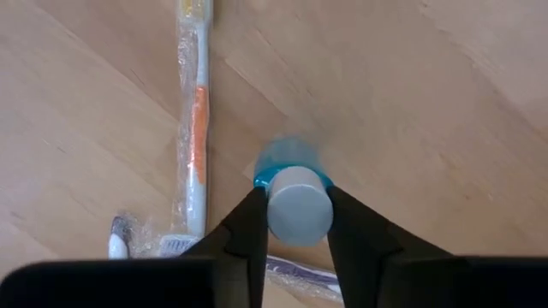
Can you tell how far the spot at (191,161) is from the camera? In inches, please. 7.1 inches
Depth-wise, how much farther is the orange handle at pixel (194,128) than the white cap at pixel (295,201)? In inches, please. 3.4 inches
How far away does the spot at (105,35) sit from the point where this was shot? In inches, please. 6.5 inches
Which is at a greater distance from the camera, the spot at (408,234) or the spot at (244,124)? The spot at (244,124)
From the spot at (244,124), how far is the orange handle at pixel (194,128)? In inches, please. 1.2 inches
